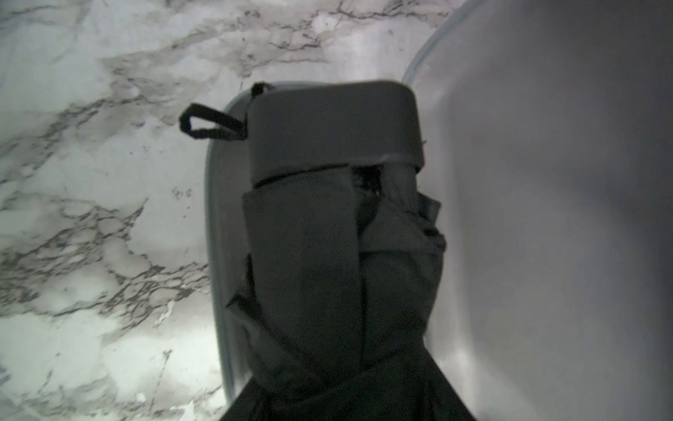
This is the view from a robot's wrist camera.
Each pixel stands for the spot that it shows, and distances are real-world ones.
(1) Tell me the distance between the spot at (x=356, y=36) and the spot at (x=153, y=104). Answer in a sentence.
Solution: My estimate is 4.4 in.
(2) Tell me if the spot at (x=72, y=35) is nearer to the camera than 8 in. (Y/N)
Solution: Y
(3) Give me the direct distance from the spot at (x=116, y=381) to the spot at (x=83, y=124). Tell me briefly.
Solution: About 4.9 in apart.
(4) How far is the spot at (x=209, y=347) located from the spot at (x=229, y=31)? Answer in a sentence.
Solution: That's roughly 6.2 in.
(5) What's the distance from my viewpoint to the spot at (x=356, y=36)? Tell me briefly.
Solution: Roughly 5.0 in from the viewpoint.
